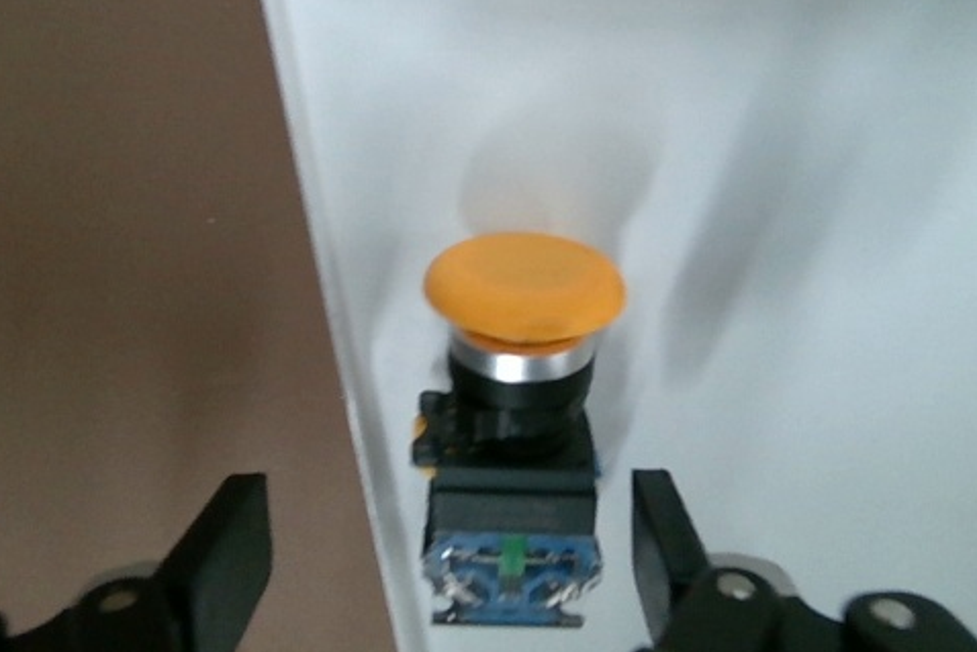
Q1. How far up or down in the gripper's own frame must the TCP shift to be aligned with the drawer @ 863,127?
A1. Up by 3.0in.

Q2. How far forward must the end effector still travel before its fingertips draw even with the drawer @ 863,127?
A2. 0.7in.

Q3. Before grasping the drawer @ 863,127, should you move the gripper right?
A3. Yep.

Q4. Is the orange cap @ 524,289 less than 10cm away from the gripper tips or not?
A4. Yep.

